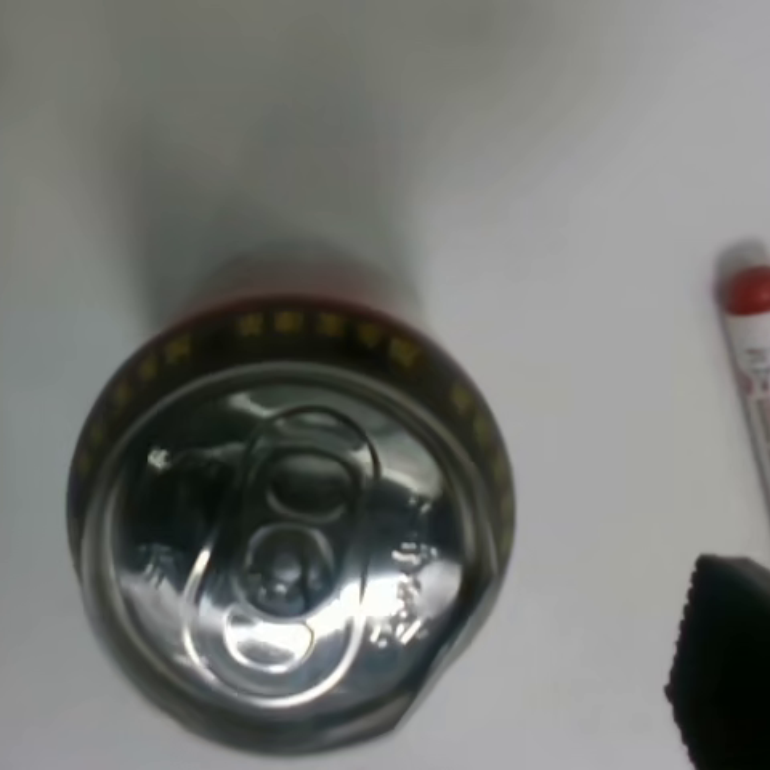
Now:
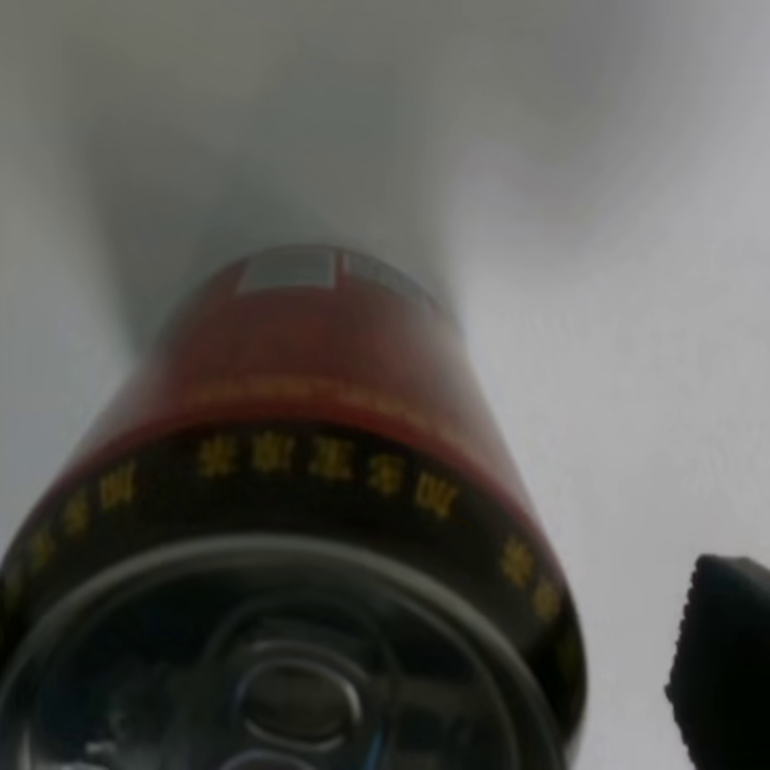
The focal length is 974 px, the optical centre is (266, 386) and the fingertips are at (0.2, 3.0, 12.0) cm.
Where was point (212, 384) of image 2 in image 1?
[240, 293]
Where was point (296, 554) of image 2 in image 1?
[309, 381]
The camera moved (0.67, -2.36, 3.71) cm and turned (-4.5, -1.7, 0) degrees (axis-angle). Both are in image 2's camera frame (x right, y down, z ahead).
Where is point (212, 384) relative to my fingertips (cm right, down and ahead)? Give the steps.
Match in image 1: (240, 293)
Lens distortion: small
Without the rotation = (240, 293) rotated by (4.5, 1.7, 0) degrees = (269, 215)
Disparity in y = 215 − 384 = -169 px
Pixels from centre = 215 − 386 = -171 px
Depth = (focal length × move down − pixels from centre × move ahead) / disparity = (974 × (-2.36) − (-171) × 3.71) / (-169) = (-2298.64 − (-634.41)) / (-169) = -1664.23 / (-169) = 9.8 cm
Right of the camera = (x − centre x) × depth / focal length = (212 − 266) × 9.8 / 974 = -0.5 cm
Down from the camera = (y − centre y) × depth / focal length = (384 − 386) × 9.8 / 974 = 0.0 cm
Offset = (right, down, depth) − fingertips = (-0.5, 0.0, 9.8) − (0.2, 3.0, 12.0) = (-0.7, -3.0, -2.2) cm
Between the fingers? no
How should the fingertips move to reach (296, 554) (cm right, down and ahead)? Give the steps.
Match in image 1: (309, 381)
Lens distortion: small
Without the rotation = (309, 381) rotated by (4.5, 1.7, 0) degrees = (338, 304)
Disparity in y = 304 − 554 = -250 px
Pixels from centre = 304 − 386 = -82 px
Depth = (focal length × move down − pixels from centre × move ahead) / disparity = (974 × (-2.36) − (-82) × 3.71) / (-250) = (-2298.64 − (-304.22)) / (-250) = -1994.42 / (-250) = 8.0 cm
Right of the camera = (x − centre x) × depth / focal length = (296 − 266) × 8.0 / 974 = 0.2 cm
Down from the camera = (y − centre y) × depth / focal length = (554 − 386) × 8.0 / 974 = 1.4 cm
Offset = (right, down, depth) − fingertips = (0.2, 1.4, 8.0) − (0.2, 3.0, 12.0) = (0.0, -1.6, -4.0) cm
Between the fingers? no
